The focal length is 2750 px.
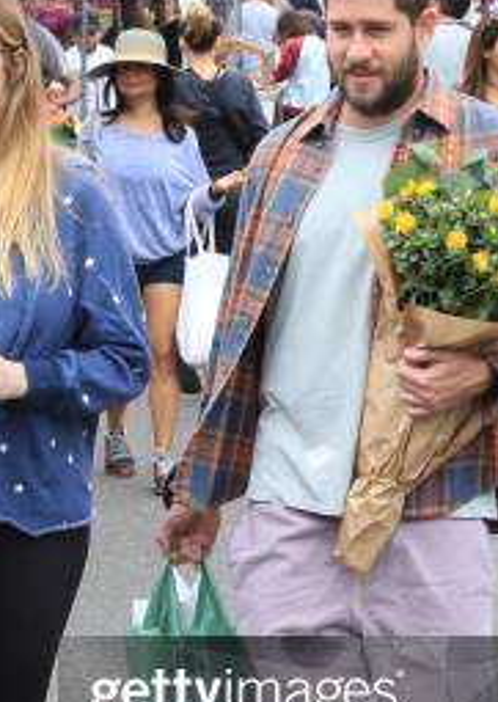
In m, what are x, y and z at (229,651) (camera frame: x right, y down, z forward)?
(-0.04, 0.56, 5.14)

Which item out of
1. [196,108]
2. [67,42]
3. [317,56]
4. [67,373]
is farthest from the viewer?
[67,42]

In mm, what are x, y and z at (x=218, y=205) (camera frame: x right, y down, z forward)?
(-123, -589, 11152)

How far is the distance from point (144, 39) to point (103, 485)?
70.9 inches

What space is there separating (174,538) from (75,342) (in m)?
0.49

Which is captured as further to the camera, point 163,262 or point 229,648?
point 163,262

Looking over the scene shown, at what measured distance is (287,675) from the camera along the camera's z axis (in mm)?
4892

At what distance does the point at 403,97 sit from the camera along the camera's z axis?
15.9 feet

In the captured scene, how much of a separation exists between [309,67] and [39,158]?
1501 cm

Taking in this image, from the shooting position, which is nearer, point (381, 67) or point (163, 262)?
point (381, 67)

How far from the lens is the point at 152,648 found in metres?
5.18

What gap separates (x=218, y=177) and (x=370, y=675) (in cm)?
792

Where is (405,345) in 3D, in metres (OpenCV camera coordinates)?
(0.27, -0.01, 4.73)

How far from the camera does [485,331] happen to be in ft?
15.1

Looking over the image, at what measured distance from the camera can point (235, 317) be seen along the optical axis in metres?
4.84

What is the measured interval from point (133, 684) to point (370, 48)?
4.34 feet

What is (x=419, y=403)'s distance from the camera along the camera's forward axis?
4.66 meters

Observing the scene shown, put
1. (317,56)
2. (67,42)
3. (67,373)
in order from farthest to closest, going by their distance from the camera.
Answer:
1. (67,42)
2. (317,56)
3. (67,373)

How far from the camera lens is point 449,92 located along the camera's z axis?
4911 millimetres

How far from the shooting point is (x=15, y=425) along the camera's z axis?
4624 mm

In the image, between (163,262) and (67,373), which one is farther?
(163,262)

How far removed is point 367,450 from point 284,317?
0.91 ft

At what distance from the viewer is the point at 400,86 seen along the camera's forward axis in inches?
189
